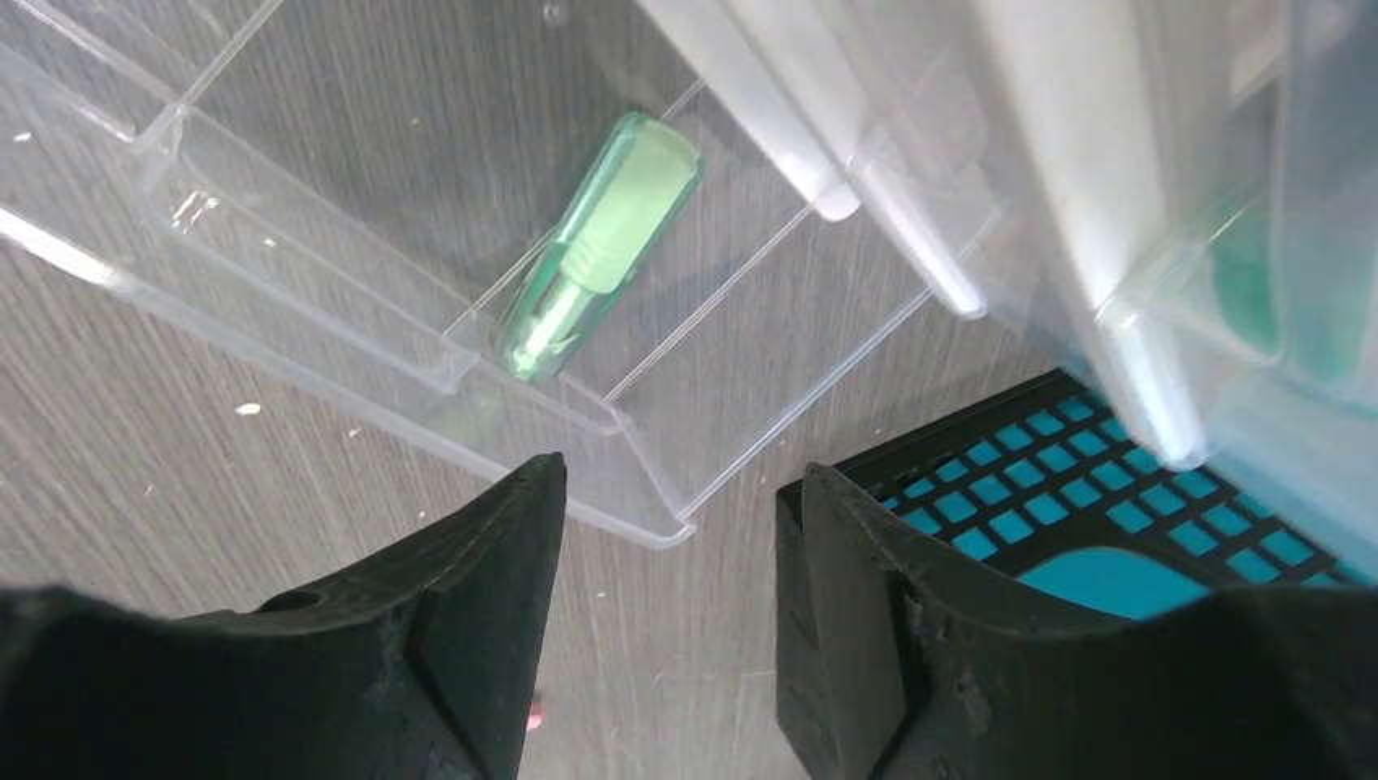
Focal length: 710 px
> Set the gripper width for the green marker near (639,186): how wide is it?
2.5cm.
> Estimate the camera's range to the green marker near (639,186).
19.1cm.
